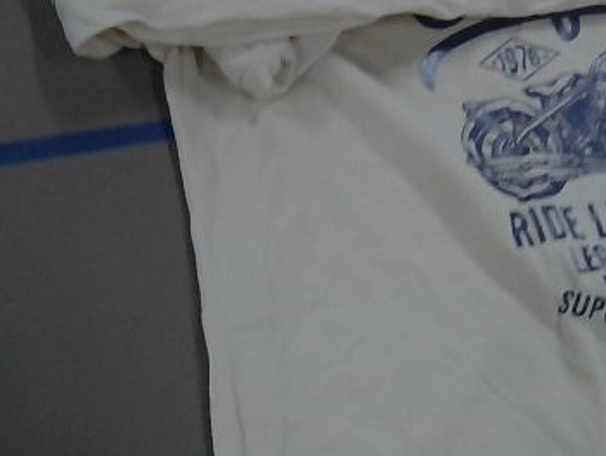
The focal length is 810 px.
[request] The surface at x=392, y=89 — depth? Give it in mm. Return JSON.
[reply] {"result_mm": 361}
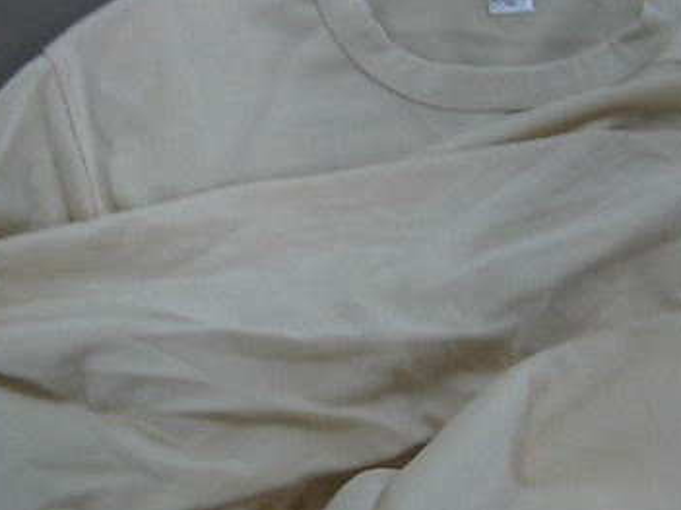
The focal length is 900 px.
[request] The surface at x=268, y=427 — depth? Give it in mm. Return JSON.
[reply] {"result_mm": 300}
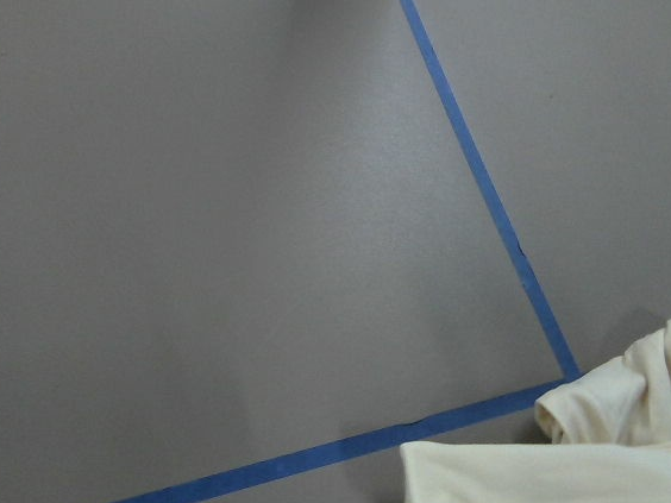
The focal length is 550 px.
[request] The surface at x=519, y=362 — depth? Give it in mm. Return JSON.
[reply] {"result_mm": 309}
